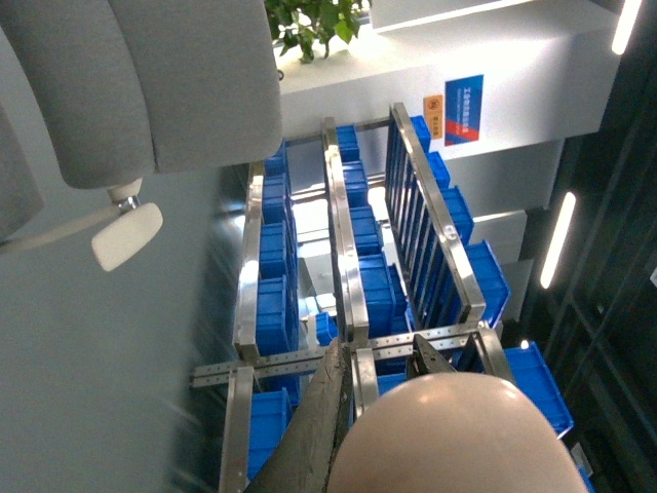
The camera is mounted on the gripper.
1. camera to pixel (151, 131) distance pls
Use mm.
734 millimeters
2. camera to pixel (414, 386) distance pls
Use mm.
74 millimeters
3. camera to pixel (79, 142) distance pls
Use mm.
705 millimeters
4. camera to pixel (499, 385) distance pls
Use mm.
72 millimeters
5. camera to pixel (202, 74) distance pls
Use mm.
721 millimeters
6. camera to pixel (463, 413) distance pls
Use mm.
68 millimeters
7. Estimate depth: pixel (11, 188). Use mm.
634 millimeters
